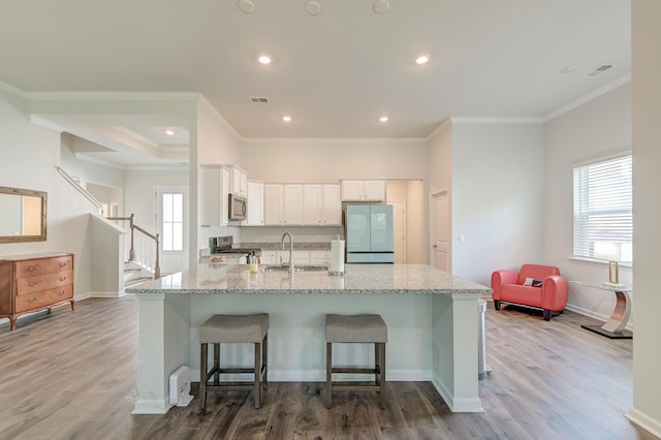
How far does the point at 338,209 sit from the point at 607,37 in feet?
13.8

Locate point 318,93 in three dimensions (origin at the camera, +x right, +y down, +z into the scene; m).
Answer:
(-0.16, -1.72, 4.06)

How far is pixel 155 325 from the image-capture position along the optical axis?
6.79 feet

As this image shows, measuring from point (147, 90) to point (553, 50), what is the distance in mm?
4805

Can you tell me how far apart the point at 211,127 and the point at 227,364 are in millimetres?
3418

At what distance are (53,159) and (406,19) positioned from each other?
536 cm

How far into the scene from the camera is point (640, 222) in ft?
6.41

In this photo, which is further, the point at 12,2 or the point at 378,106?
the point at 378,106

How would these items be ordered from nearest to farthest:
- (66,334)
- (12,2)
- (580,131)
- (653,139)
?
(653,139) < (12,2) < (66,334) < (580,131)

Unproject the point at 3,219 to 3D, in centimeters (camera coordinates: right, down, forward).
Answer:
(-425, -1, 389)

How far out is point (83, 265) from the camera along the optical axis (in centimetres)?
517

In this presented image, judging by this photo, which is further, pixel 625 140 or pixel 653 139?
pixel 625 140

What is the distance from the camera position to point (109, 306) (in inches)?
189

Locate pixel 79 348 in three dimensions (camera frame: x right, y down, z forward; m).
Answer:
(-2.66, 1.36, 3.17)

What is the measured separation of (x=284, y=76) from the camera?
3600 millimetres

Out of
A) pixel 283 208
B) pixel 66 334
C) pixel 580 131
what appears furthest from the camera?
pixel 283 208

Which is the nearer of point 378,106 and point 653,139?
point 653,139

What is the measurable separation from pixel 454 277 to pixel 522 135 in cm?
399

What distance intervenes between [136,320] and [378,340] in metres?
3.71

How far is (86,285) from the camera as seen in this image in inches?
207

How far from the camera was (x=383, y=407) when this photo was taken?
6.90ft

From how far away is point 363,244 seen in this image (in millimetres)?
5414

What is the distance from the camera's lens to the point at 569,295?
461 centimetres
